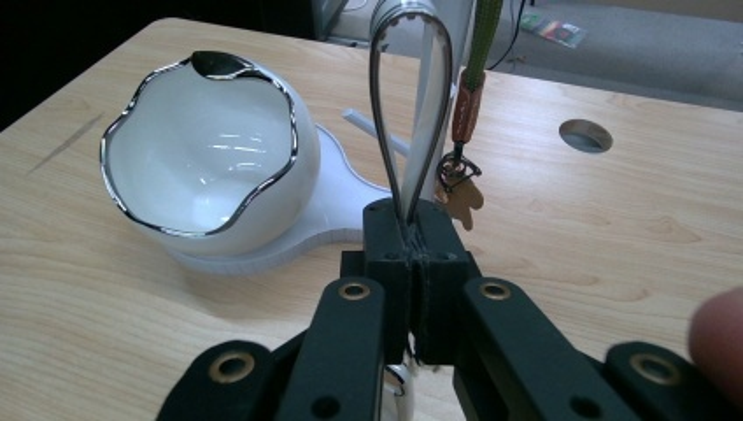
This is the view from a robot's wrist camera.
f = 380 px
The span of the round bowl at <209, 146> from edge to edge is 14 centimeters.
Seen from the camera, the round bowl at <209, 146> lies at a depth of 29 centimeters.
